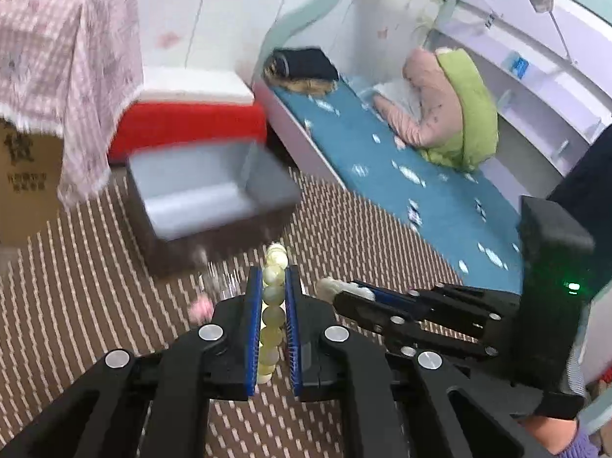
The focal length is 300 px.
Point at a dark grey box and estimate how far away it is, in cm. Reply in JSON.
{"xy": [202, 203], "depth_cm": 32.6}
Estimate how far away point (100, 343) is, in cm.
18.5
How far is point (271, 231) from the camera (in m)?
0.29
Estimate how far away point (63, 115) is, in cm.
54.9
